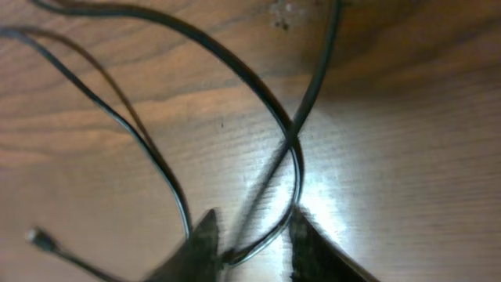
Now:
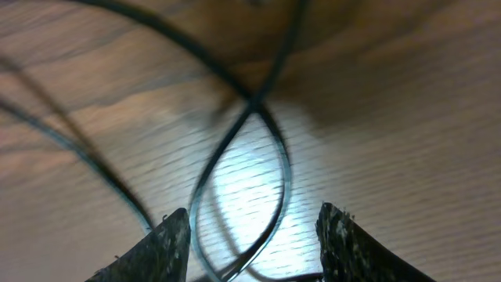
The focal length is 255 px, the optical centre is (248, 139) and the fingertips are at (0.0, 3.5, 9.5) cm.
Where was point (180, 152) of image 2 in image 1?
[212, 146]
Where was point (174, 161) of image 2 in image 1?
[206, 153]
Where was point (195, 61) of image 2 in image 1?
[231, 71]
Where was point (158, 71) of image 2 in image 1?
[201, 77]
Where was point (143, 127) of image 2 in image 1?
[185, 122]
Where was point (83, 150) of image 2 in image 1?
[138, 134]
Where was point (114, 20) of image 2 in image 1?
[173, 34]
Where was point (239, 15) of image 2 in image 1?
[271, 36]
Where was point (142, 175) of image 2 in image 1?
[181, 160]
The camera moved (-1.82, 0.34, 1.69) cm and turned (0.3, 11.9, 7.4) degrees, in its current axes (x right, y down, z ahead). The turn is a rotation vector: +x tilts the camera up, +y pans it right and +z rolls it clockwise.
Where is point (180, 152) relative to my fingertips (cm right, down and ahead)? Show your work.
In image 1: (212, 146)
Lens distortion: small
Corrected for the turn = (212, 146) rotated by (-0.3, -11.9, -7.4) degrees = (157, 156)
Parallax in x = 157 - 180 = -23 px
Pixels from centre = 157 - 248 = -91 px
Depth = (focal length * move right - pixels from centre * move ahead) / parallax = (255 * (-1.82) - (-91) * 1.69) / (-23) = (-464.1 - (-153.79)) / (-23) = -310.31 / (-23) = 13.5 cm
Right of the camera = (x - centre x) * depth / focal length = (180 - 248) * 13.5 / 255 = -3.6 cm
Down from the camera = (y - centre y) * depth / focal length = (152 - 139) * 13.5 / 255 = 0.7 cm
From the fingertips = (right, down, depth) - fingertips = (-3.6, 0.7, 13.5) - (0.0, 3.5, 9.5) = (-3.6, -2.8, 4.0) cm
Would the fingertips close on that exact spot? no
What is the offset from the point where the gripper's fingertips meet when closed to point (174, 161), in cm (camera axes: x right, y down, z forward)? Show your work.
In image 1: (206, 153)
Lens distortion: small
Corrected for the turn = (206, 153) rotated by (-0.3, -11.9, -7.4) degrees = (151, 164)
Parallax in x = 151 - 174 = -23 px
Pixels from centre = 151 - 248 = -97 px
Depth = (focal length * move right - pixels from centre * move ahead) / parallax = (255 * (-1.82) - (-97) * 1.69) / (-23) = (-464.1 - (-163.93)) / (-23) = -300.17 / (-23) = 13.1 cm
Right of the camera = (x - centre x) * depth / focal length = (174 - 248) * 13.1 / 255 = -3.8 cm
Down from the camera = (y - centre y) * depth / focal length = (161 - 139) * 13.1 / 255 = 1.1 cm
From the fingertips = (right, down, depth) - fingertips = (-3.8, 1.1, 13.1) - (0.0, 3.5, 9.5) = (-3.8, -2.4, 3.6) cm
Would the fingertips close on that exact spot? no
